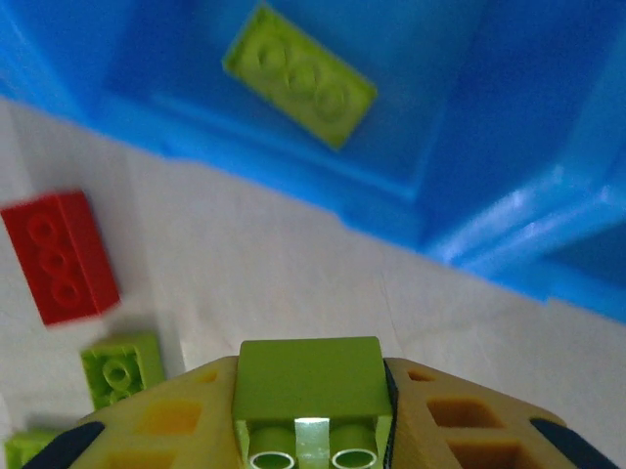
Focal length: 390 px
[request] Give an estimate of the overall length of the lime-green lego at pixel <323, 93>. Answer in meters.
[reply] Around 0.065m, longest side.
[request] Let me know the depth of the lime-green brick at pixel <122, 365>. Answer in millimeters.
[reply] About 196mm from the camera.
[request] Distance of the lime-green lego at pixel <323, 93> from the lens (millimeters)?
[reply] It's about 169mm away.
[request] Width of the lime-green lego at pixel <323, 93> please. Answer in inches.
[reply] Maybe 1.3in.
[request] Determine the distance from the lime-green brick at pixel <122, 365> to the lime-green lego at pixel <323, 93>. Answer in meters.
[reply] ~0.167m
